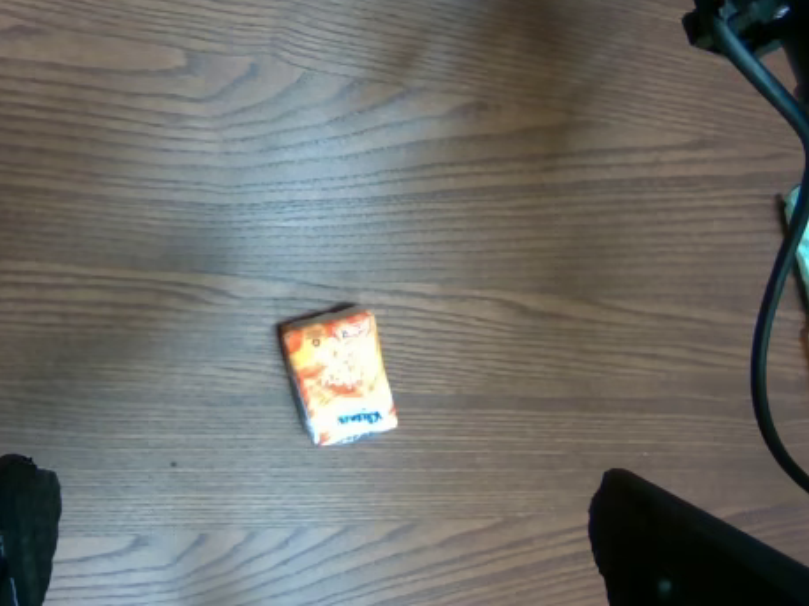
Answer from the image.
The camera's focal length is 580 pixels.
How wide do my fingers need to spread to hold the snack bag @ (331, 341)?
51 millimetres
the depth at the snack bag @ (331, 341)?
325 millimetres
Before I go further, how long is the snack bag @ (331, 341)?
78 millimetres
